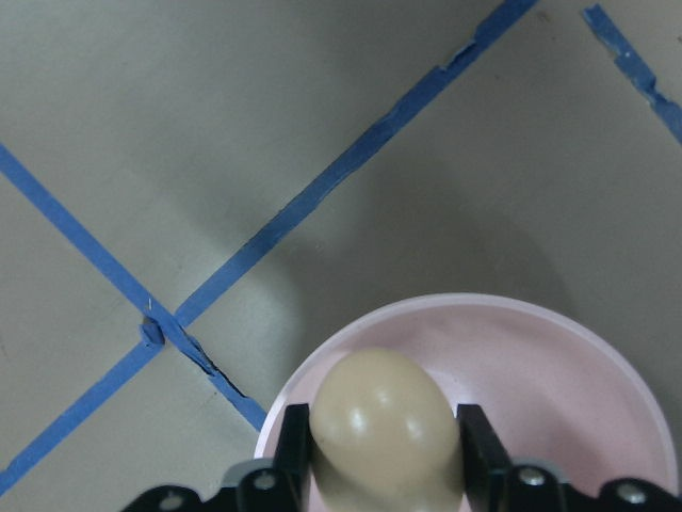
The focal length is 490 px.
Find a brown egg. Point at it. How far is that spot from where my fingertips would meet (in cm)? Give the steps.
Where the fingertips would meet: pixel (382, 435), depth ≈ 16.0 cm
Brown egg: pixel (385, 429), depth ≈ 14.0 cm
Ahead = object depth − fingertip depth = 14.0 − 16.0 = -2.0 cm
Right of the fingertips ≈ -0.1 cm
Down from the fingertips ≈ -0.9 cm
Distance = √(ahead² + right² + down²) = √((-2.0)² + (-0.1)² + (-0.9)²) = 2.2 cm
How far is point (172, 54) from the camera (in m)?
0.221
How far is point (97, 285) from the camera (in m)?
0.237
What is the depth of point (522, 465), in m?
0.117
